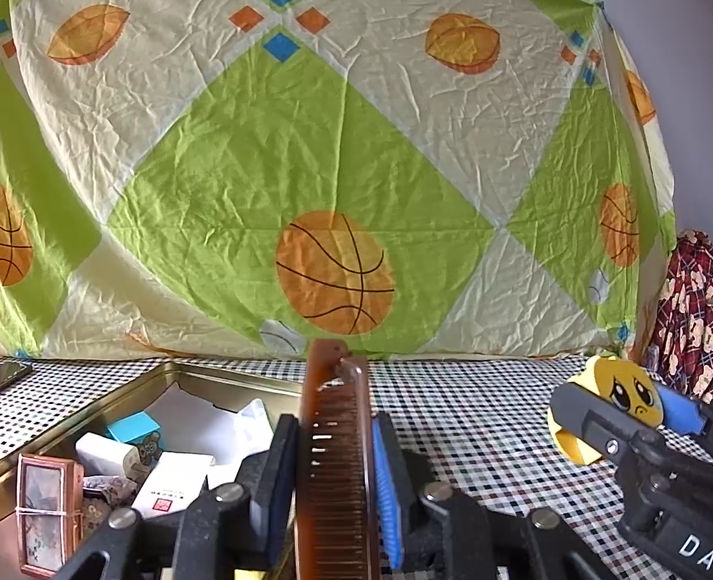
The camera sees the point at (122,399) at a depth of 255 millimetres.
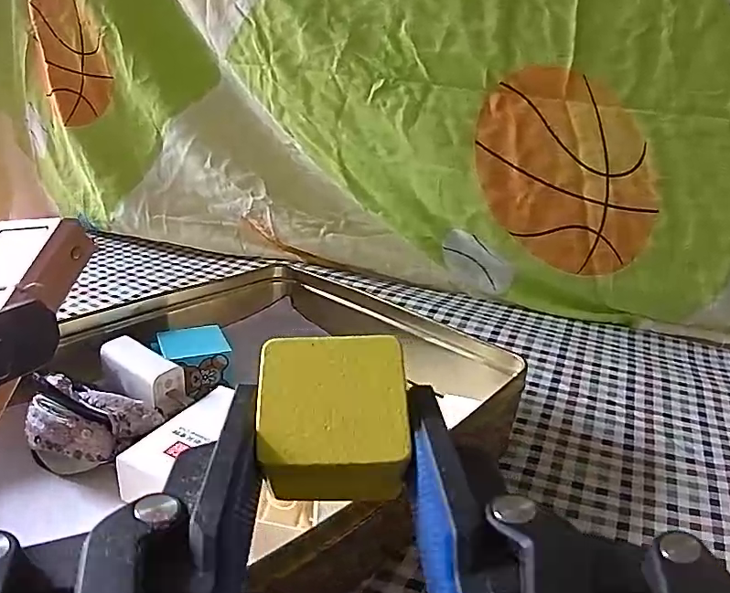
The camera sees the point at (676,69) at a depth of 352 millimetres.
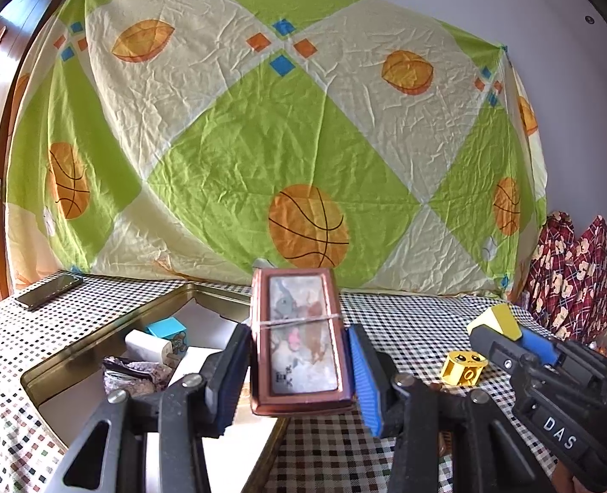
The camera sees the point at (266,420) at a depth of 136 millimetres.
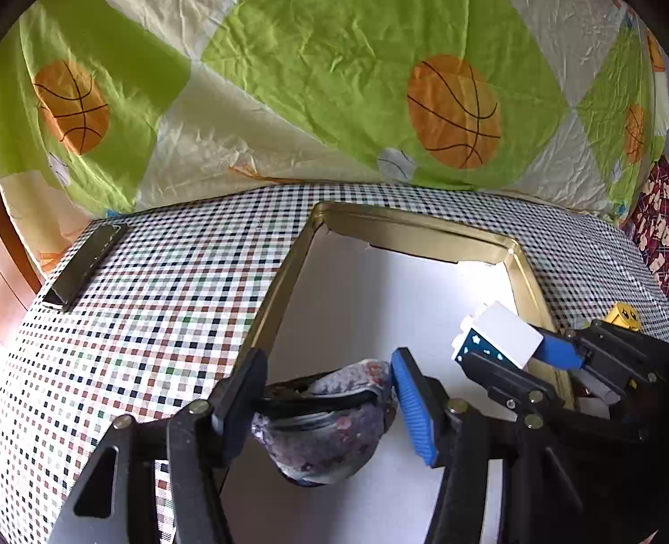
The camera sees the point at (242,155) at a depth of 312 millimetres.
